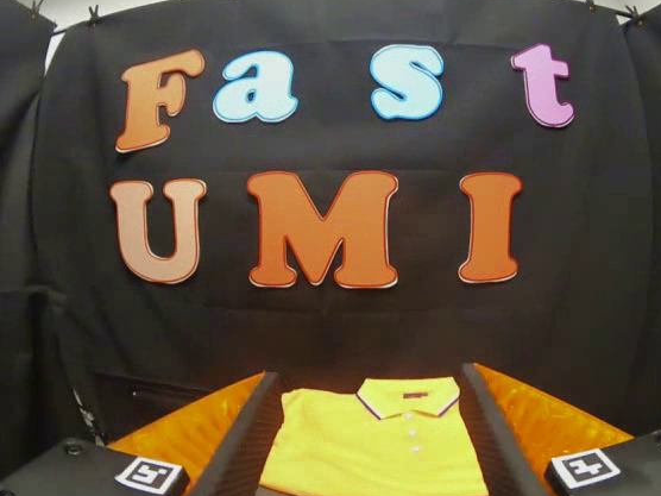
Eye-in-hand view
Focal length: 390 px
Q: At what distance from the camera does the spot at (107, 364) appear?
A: 106.2 centimetres
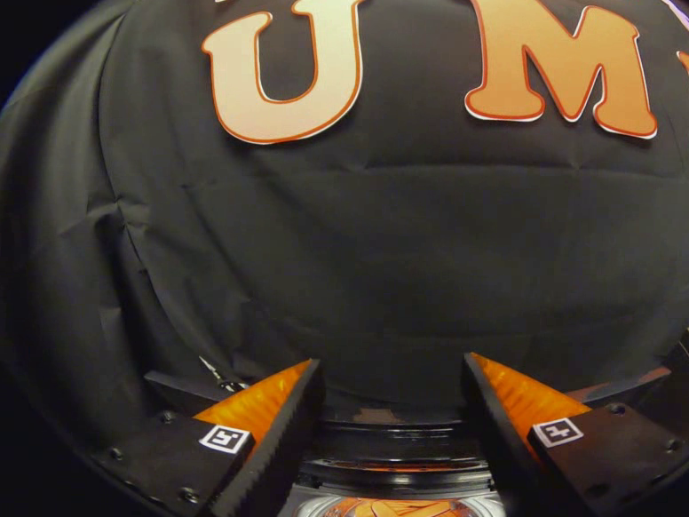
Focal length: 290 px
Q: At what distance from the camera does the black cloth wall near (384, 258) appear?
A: 50.2 centimetres
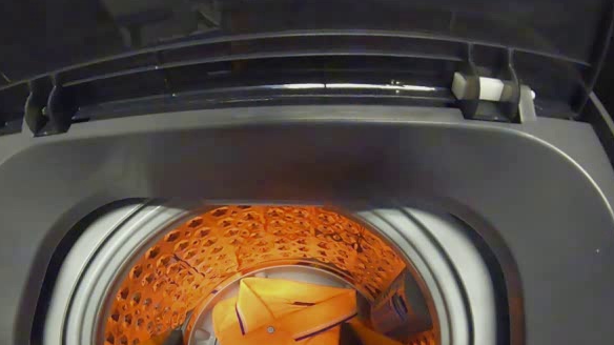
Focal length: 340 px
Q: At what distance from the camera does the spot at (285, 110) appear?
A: 13.2 centimetres
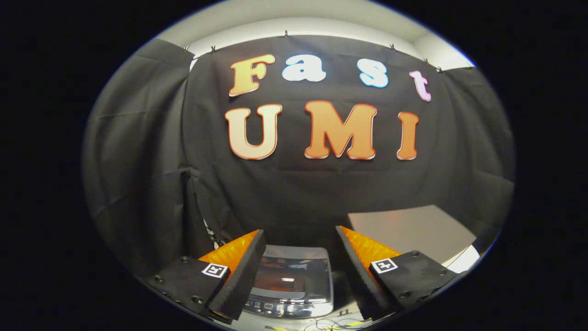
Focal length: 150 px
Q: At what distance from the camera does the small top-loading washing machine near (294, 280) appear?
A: 39.9 centimetres
